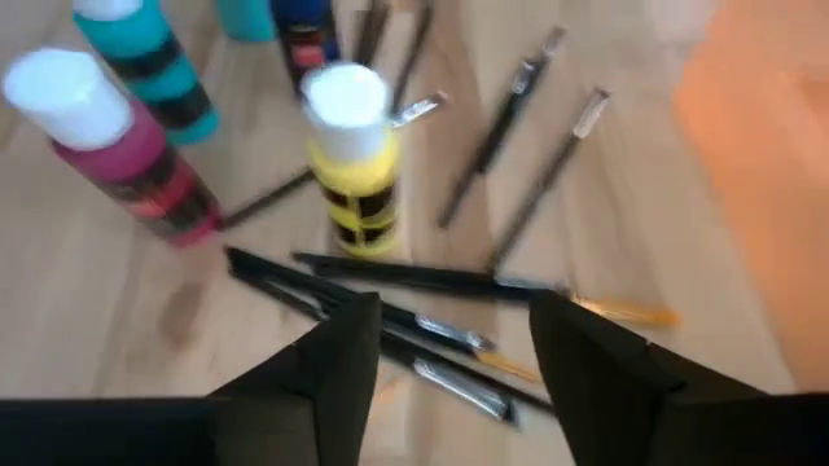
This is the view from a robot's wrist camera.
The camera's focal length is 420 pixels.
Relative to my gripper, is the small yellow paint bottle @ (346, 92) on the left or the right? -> Left
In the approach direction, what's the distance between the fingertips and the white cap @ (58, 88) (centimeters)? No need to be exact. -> 4 centimeters
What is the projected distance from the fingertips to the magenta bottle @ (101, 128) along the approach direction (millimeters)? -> 50 millimeters
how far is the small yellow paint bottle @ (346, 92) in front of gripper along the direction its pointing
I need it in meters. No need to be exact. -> 0.05 meters
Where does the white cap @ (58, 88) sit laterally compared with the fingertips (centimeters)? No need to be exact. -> 13 centimeters left
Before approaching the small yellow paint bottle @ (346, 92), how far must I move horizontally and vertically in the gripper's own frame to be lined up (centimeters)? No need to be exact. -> 4 centimeters left, 5 centimeters up
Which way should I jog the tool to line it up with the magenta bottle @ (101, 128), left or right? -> Left
